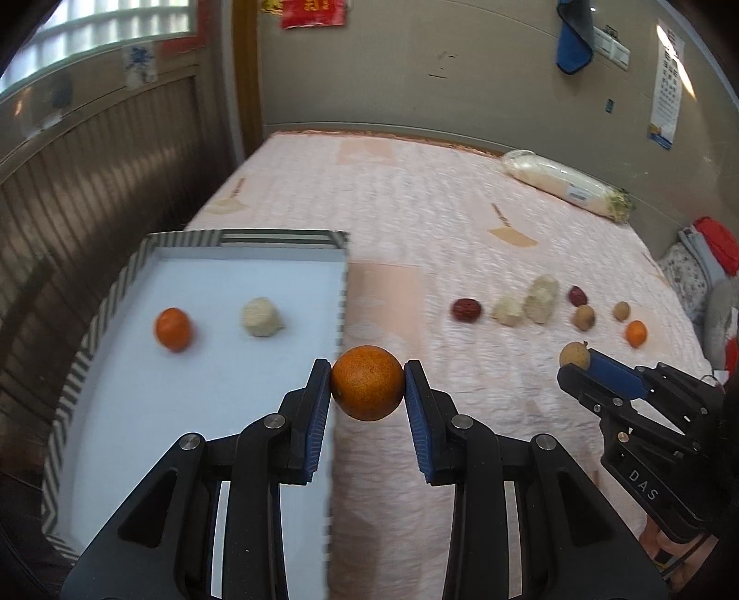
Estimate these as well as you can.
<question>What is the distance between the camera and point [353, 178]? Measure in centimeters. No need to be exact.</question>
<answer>40 cm</answer>
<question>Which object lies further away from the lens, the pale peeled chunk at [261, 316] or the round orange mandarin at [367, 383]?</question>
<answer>the pale peeled chunk</answer>
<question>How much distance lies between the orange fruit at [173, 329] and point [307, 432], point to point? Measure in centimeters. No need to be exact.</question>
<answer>17 cm</answer>
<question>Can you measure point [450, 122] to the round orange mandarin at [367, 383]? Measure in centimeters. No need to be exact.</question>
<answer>77 cm</answer>
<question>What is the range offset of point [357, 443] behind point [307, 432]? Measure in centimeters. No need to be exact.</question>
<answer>9 cm</answer>
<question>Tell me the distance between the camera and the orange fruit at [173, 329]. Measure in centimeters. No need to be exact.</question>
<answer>18 cm</answer>
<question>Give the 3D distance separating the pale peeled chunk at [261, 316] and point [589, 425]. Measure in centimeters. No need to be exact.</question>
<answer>29 cm</answer>
